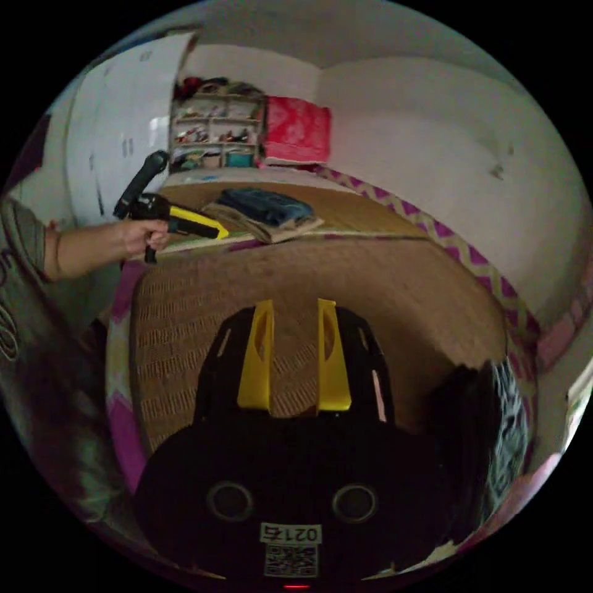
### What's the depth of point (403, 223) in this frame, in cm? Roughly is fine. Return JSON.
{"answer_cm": 161}

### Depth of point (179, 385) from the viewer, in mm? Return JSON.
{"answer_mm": 276}

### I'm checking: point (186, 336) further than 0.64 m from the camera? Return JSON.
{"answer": false}

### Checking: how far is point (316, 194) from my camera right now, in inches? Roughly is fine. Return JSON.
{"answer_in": 60}

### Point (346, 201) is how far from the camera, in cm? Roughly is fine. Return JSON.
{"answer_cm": 161}

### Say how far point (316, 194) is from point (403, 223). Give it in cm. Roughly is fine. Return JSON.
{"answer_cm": 102}

